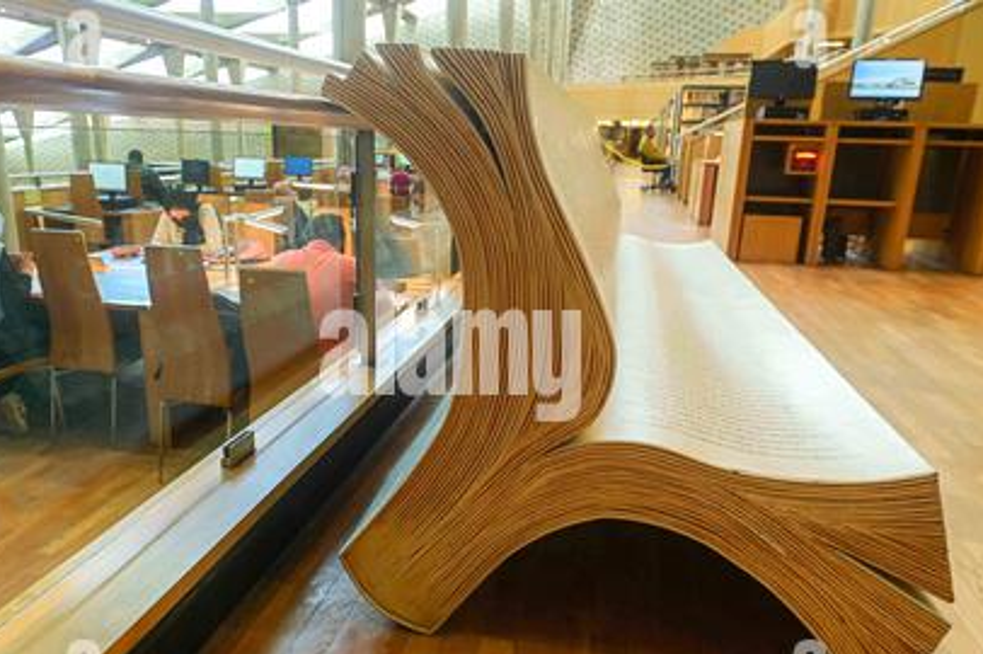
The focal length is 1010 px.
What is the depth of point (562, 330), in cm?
210.4
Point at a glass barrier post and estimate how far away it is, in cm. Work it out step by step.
Location: (366, 238)
Edges: (364, 132), (371, 366)
Size in pixels = √((371 - 364)² + (366 - 132)²) = 234 px
Actual size ≈ 80.0 cm
Distance = focal length · actual size / size in pixels = 1010 · 80.0 / 234 = 345.3 cm
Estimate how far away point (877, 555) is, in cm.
207.6
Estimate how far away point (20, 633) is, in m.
2.009
